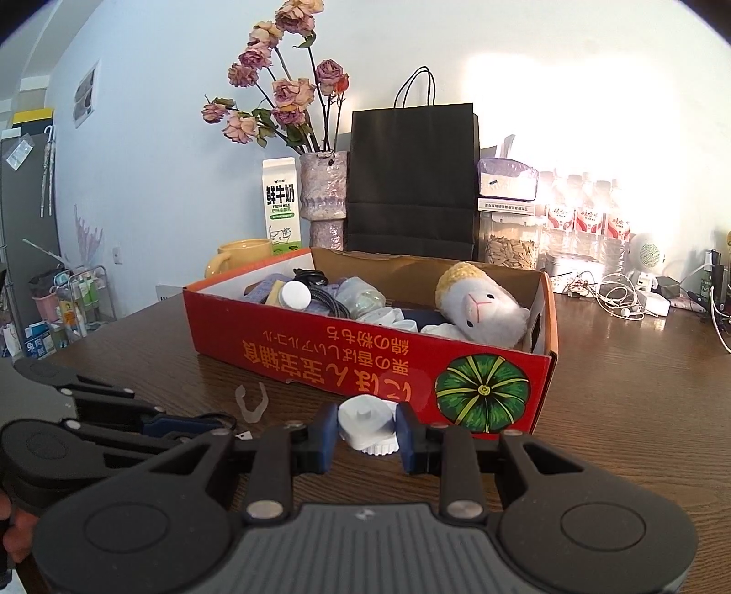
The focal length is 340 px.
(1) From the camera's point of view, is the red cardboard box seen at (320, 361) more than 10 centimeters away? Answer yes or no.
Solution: yes
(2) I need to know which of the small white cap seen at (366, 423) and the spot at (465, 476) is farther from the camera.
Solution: the small white cap seen at (366, 423)
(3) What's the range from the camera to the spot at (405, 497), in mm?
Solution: about 171 millimeters
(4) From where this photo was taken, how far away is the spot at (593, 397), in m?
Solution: about 0.244 meters
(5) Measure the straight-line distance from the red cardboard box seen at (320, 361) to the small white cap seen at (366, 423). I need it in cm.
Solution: about 11.5 centimeters
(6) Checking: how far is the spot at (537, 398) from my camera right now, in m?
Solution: about 0.179 meters
